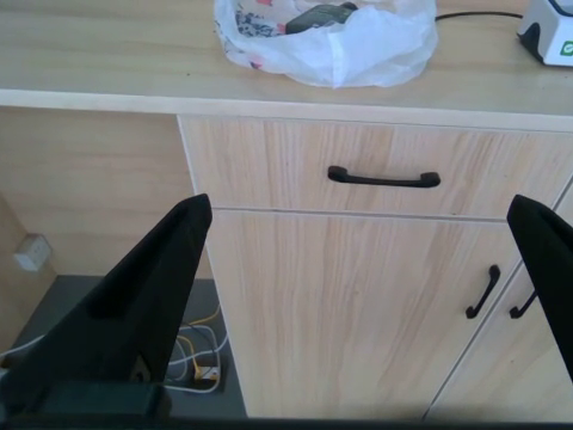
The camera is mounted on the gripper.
Looking at this picture, how long is the cupboard drawer at (382,167)? The longest visible dimension of the cupboard drawer at (382,167) is 44 cm.
What's the 3D distance the table at (96,60) to the cupboard drawer at (382,167)? The table at (96,60) and the cupboard drawer at (382,167) sit about 35 cm from each other.
what depth is the table at (96,60) at The image puts the table at (96,60) at a depth of 45 cm.
